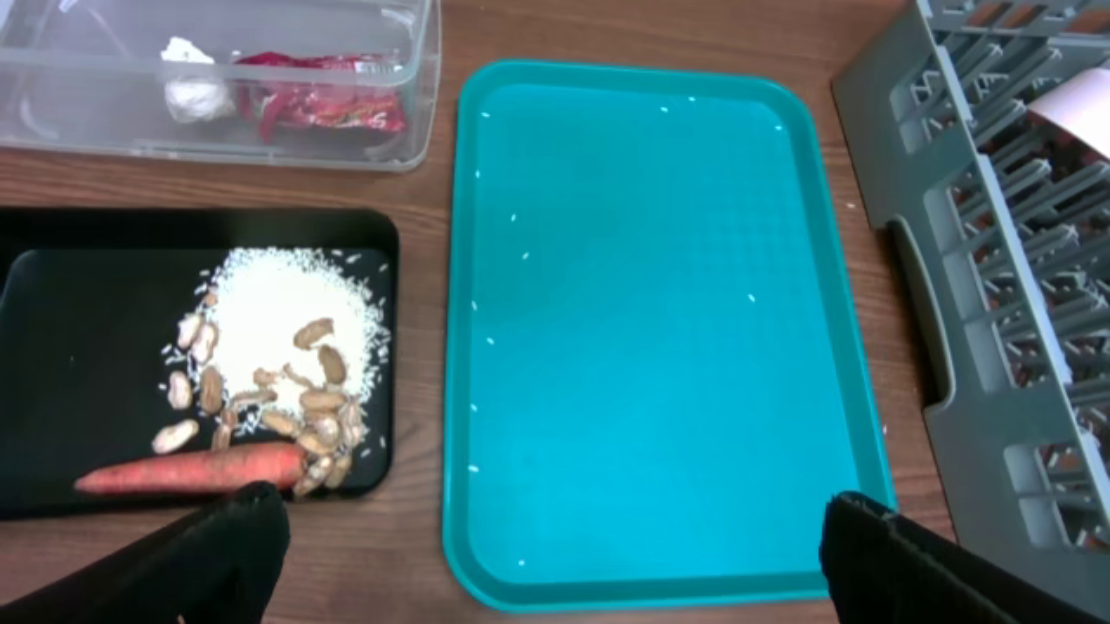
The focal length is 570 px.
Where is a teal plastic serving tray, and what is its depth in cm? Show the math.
Pixel: (661, 415)
Edge pixels: (448, 337), (859, 337)
Apparent size = 859 - 448 = 411 px
True size ≈ 30.2 cm
Distance = focal length × true size / apparent size = 570 × 30.2 / 411 = 41.9 cm
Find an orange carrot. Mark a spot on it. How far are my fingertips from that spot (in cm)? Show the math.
Where the fingertips would meet: at (551, 513), depth ≈ 9.5 cm
Orange carrot: at (205, 470), depth ≈ 32.1 cm
Ahead = object depth - fingertip depth = 32.1 - 9.5 = 22.6 cm
Right of the fingertips ≈ -20.0 cm
Down from the fingertips ≈ 5.6 cm
Straight-line distance = √(ahead² + right² + down²) = √(22.6² + (-20.0)² + 5.6²) = 30.7 cm
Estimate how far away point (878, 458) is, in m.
0.389
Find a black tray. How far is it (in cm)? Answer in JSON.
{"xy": [97, 297], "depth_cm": 36.8}
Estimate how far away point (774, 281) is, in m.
0.440
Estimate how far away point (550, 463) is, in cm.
37.1
